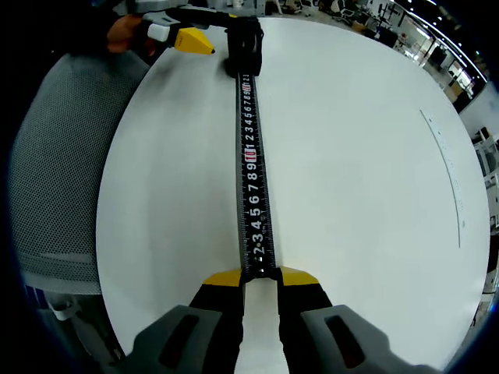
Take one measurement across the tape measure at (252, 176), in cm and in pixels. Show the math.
Real size ≈ 2.4 cm
Endpoints: (237, 178), (266, 175)
Size in pixels = sqrt((266 - 237)^2 + (178 - 175)^2) = 29 px
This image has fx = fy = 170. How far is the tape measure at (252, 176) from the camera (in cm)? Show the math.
Depth = focal length * real size / size in pixels = 170 * 2.4 / 29 = 14.1 cm
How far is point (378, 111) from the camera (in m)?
0.174
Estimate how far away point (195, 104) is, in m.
0.180
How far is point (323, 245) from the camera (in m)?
0.129
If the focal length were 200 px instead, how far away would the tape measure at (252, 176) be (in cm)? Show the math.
Depth = focal length * real size / size in pixels = 200 * 2.4 / 29 = 16.6 cm
